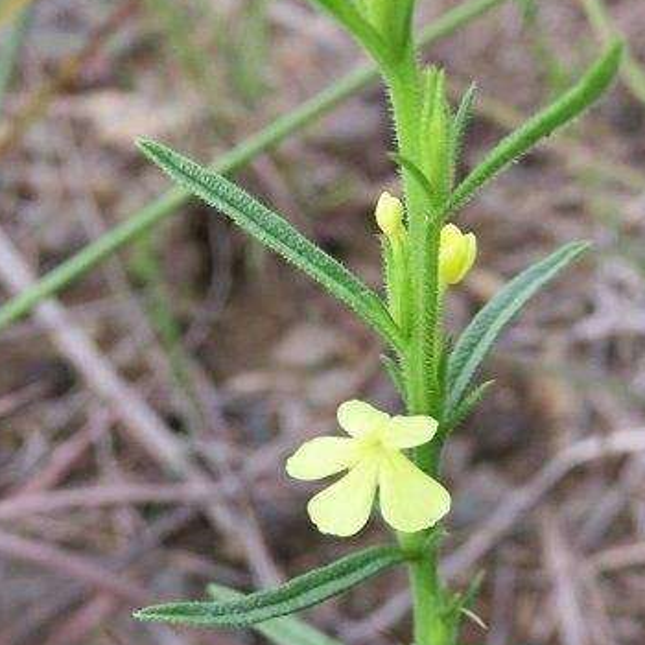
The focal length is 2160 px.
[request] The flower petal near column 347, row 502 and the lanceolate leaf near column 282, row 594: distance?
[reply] ~9 mm
